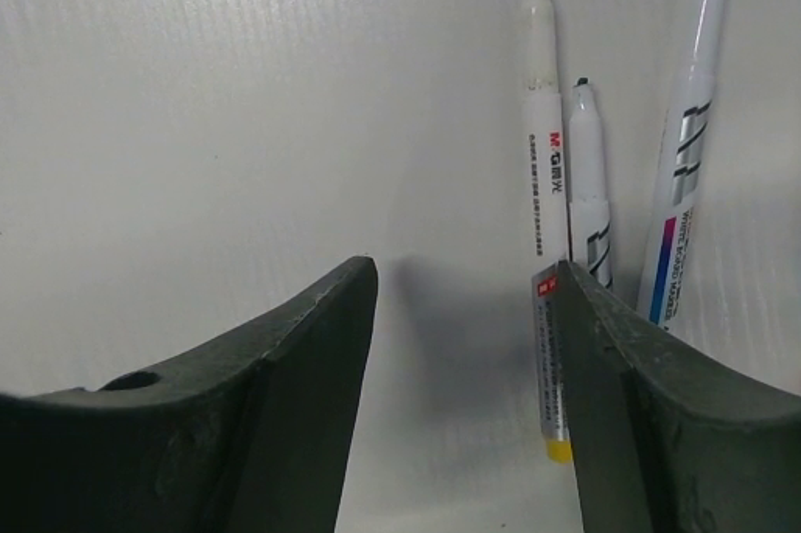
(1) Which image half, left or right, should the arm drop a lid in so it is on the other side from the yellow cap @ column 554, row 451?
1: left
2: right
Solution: 1
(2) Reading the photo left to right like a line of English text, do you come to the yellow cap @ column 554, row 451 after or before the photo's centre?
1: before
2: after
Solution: 2
